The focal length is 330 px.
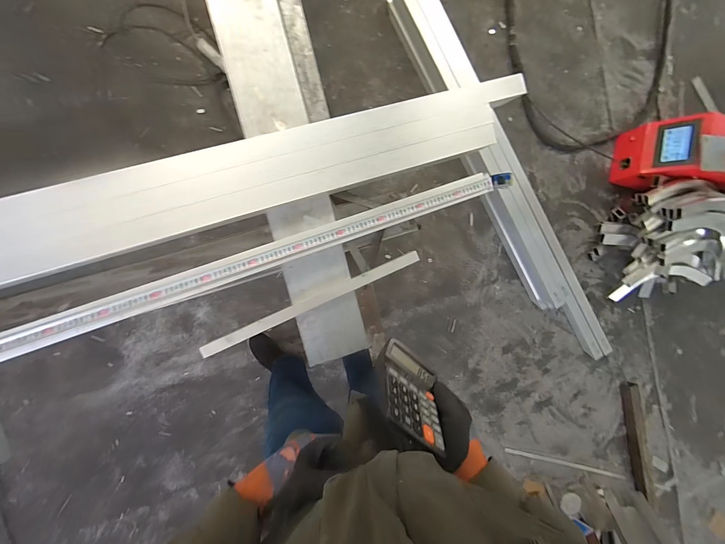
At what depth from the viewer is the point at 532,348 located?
5.100 feet

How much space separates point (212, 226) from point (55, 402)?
3.337ft

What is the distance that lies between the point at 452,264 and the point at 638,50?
143.0cm

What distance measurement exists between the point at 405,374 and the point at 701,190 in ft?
5.777

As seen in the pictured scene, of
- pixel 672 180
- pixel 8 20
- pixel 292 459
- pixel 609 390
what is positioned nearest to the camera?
pixel 292 459

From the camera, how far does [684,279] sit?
152.1 centimetres

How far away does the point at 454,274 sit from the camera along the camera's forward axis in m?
1.479

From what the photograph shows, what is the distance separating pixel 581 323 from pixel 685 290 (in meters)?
0.547

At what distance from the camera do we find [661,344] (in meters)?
1.659

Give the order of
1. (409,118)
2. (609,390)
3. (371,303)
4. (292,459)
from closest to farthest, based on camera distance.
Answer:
(292,459) < (409,118) < (371,303) < (609,390)

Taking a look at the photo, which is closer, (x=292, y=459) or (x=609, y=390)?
(x=292, y=459)

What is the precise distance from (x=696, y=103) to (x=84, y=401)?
2963mm

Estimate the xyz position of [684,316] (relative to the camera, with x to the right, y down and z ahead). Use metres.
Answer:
(1.635, 0.224, 1.672)

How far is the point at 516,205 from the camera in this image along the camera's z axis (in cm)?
138.6

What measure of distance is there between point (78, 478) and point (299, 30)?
1.613 metres

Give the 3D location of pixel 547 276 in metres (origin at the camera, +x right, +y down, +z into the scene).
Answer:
(0.798, 0.019, 1.421)

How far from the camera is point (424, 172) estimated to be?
4.624 feet

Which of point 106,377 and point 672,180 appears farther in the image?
point 672,180

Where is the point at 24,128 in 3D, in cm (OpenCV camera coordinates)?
(-112.1, -47.8, 109.2)

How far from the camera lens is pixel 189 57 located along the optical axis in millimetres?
1232

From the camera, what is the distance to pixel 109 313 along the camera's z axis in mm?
628

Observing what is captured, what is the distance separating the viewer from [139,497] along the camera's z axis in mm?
1203

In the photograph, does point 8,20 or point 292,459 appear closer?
point 292,459
